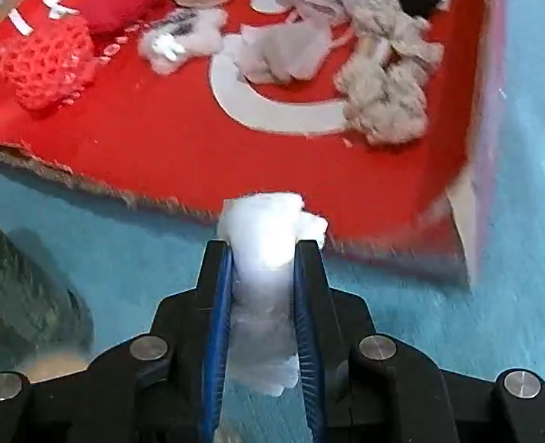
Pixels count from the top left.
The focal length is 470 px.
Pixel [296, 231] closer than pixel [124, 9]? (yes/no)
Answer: yes
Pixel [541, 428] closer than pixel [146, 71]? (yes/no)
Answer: yes
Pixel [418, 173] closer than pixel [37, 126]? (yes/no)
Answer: yes
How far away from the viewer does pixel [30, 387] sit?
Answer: 7.2 cm
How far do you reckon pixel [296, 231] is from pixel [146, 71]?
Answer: 22.0 cm
